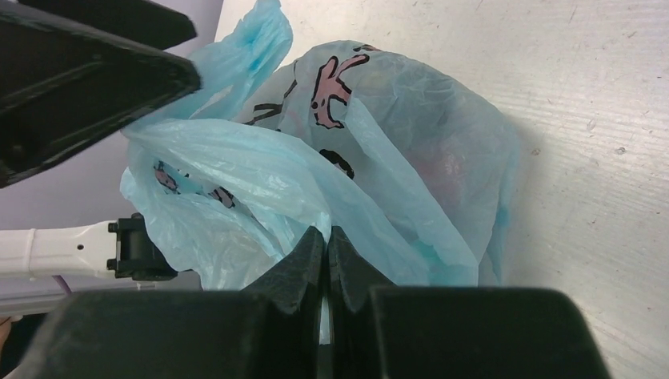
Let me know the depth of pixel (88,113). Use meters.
0.139 meters
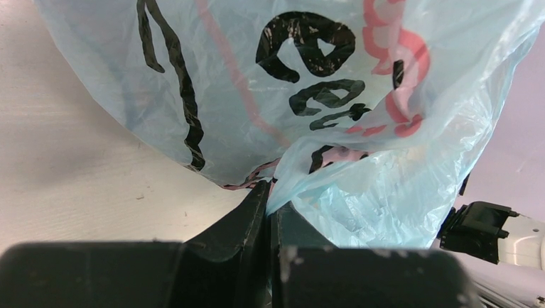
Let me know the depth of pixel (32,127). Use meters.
0.156 meters
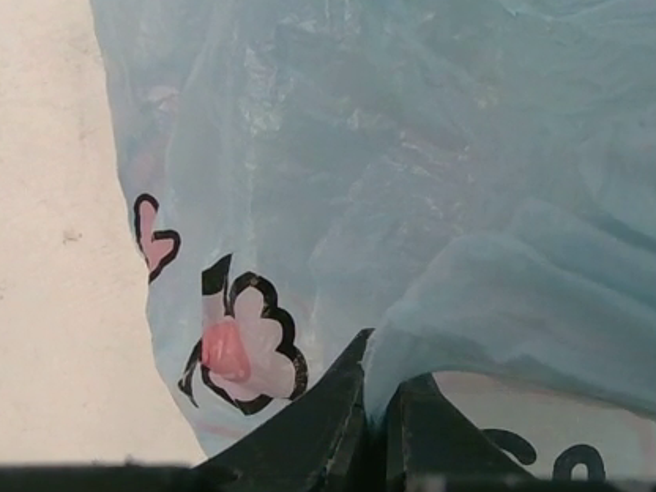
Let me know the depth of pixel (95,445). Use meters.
0.302 meters
